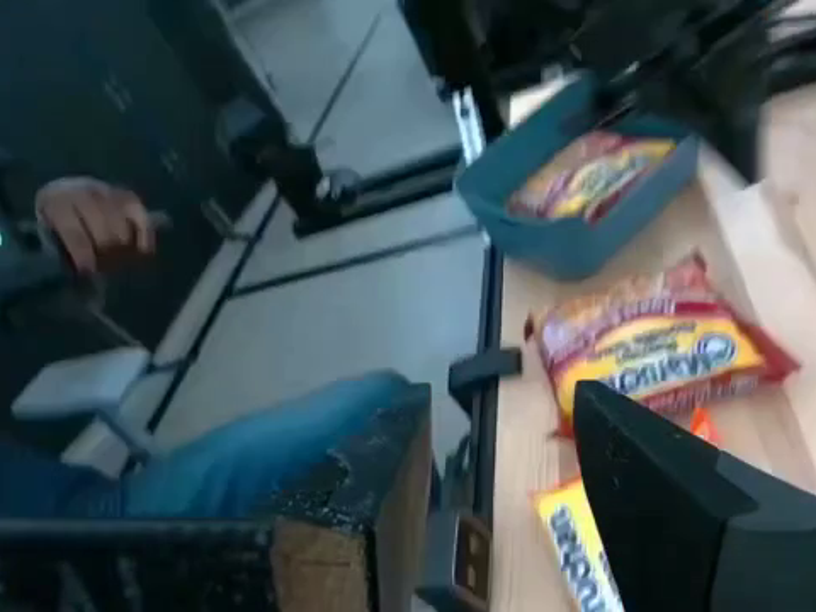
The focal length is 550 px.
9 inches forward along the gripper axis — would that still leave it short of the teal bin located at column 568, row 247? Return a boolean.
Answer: True
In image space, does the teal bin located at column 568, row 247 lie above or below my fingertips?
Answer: Above
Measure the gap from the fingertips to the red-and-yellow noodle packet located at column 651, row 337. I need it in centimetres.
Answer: 26.1 centimetres
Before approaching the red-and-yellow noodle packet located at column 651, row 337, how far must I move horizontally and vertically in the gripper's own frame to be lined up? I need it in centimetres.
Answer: Right 11.6 centimetres, then down 8.0 centimetres
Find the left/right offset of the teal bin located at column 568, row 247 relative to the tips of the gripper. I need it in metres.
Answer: Right 0.082 metres
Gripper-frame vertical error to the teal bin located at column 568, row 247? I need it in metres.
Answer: Down 0.049 metres
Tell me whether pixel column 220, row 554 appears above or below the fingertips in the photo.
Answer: Below
